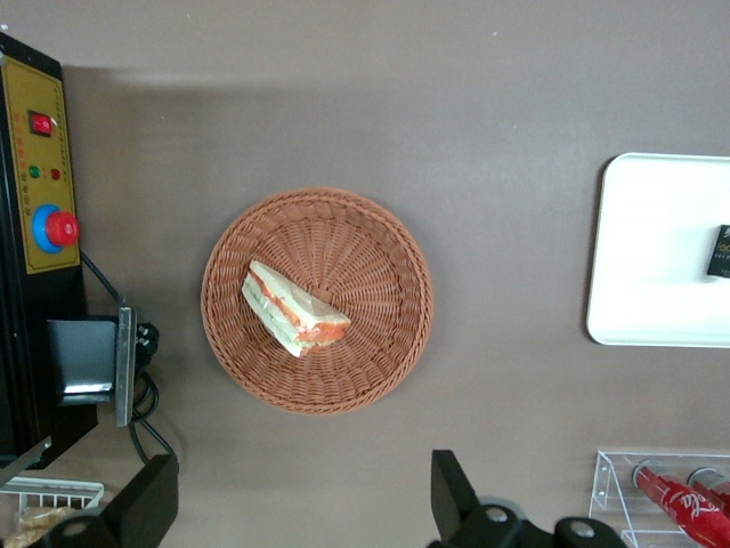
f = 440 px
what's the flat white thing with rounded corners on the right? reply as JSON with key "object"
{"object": "tray"}

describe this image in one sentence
A grey surface seen from above with a sandwich in a round wicker basket, a white tray holding a small black item, red cans in a clear holder, and a black control box with a yellow panel.

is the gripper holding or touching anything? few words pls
no, nothing in the gripper

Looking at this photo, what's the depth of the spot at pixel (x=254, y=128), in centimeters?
58.1

